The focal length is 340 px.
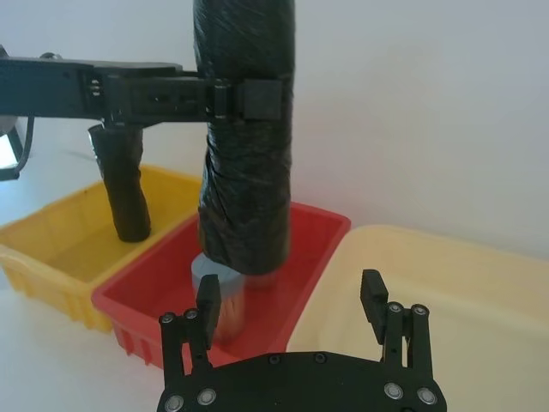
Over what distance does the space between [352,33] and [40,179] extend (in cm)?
60.3

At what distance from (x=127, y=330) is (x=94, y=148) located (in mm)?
231

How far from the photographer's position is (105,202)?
0.50 m

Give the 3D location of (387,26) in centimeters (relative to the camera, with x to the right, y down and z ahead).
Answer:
(12.9, -20.5, 38.4)

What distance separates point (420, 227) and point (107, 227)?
454 mm

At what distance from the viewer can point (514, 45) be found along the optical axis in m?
0.35

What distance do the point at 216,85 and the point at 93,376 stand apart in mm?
295

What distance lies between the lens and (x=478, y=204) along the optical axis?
42.7 cm

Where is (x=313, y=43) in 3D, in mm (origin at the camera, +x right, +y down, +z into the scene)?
(49, -205, 425)

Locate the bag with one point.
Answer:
[247,154]

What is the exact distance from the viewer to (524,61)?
347 millimetres

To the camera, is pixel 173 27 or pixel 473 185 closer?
pixel 473 185

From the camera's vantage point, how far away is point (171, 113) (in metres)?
0.15

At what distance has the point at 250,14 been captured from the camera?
0.15 metres

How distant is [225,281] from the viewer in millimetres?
301

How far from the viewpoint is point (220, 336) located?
33.5 centimetres

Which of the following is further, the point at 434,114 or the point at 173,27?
the point at 173,27

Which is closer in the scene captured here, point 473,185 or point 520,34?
point 520,34
